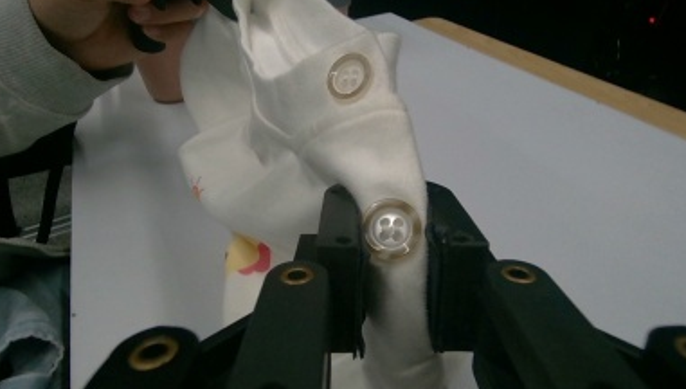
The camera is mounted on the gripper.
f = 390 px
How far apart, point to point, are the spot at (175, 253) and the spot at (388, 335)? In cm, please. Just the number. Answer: 21.9
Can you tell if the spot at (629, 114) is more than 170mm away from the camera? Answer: yes
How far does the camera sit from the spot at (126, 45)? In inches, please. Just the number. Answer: 11.7
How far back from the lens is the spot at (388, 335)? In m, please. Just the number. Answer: 0.089
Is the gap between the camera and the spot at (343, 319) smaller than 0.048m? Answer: no
